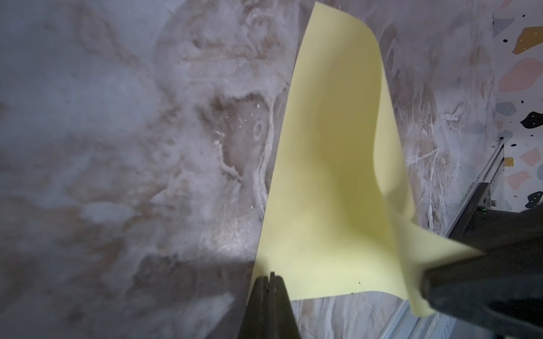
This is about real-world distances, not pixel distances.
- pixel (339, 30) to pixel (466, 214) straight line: 0.319 m
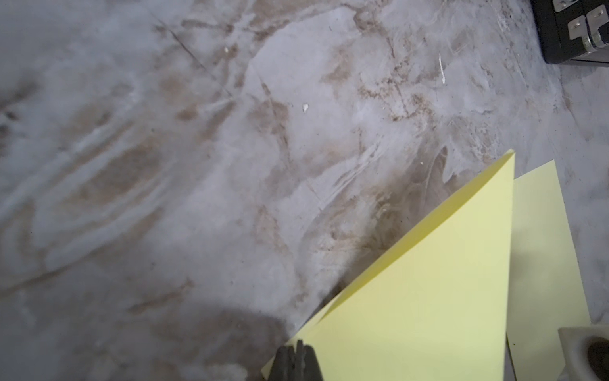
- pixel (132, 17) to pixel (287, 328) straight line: 0.100 m
